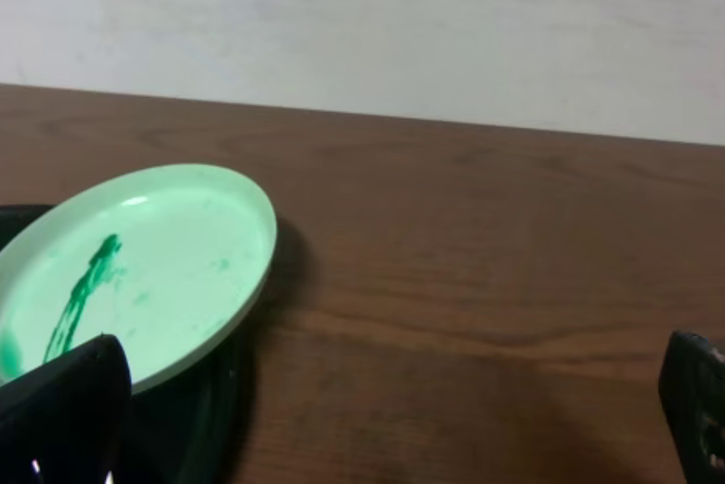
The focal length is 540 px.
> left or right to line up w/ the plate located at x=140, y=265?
left
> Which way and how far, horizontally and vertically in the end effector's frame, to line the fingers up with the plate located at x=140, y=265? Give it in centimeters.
left: 16.0 cm and down: 12.3 cm
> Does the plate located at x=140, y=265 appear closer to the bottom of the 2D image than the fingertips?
no
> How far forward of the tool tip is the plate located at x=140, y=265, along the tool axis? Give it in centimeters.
22.2 cm
